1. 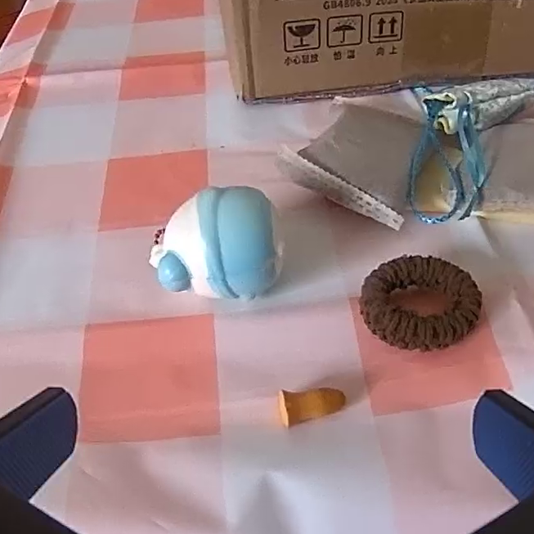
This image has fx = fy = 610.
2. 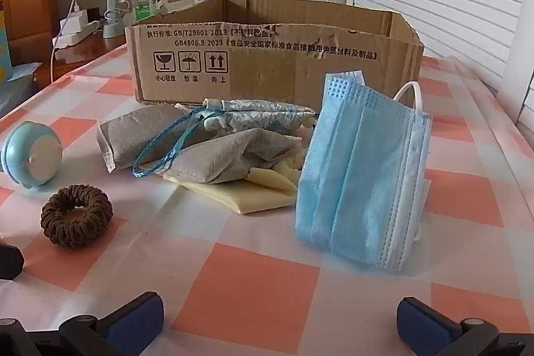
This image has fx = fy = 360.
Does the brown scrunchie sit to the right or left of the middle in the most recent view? left
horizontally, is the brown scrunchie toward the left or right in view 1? right
